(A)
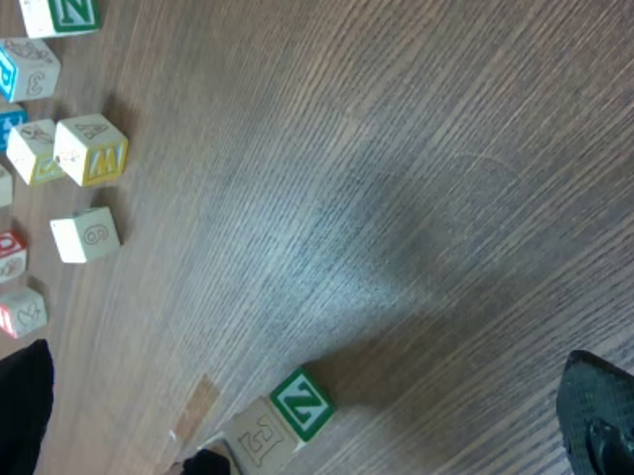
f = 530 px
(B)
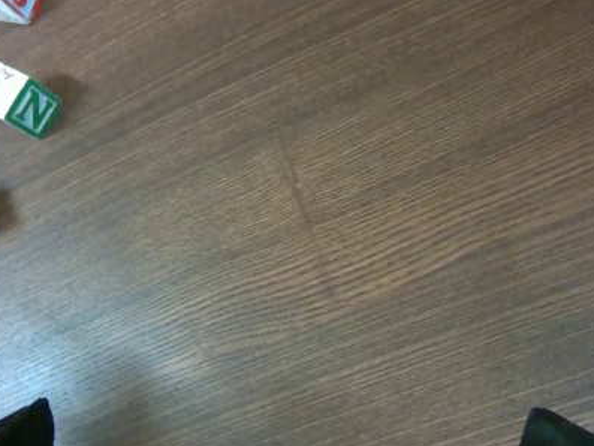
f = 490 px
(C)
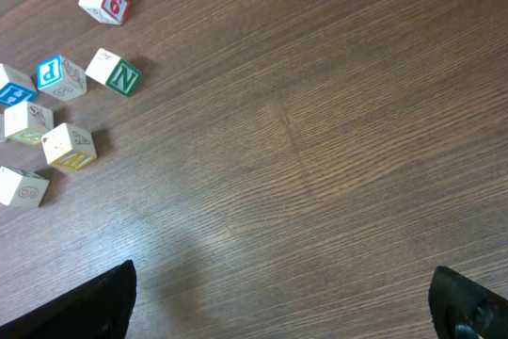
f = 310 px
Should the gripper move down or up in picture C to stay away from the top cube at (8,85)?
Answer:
down
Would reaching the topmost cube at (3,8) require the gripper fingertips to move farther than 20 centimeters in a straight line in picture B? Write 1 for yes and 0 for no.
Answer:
1
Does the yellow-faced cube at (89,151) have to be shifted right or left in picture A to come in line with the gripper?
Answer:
right
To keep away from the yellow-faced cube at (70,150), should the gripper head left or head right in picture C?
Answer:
right
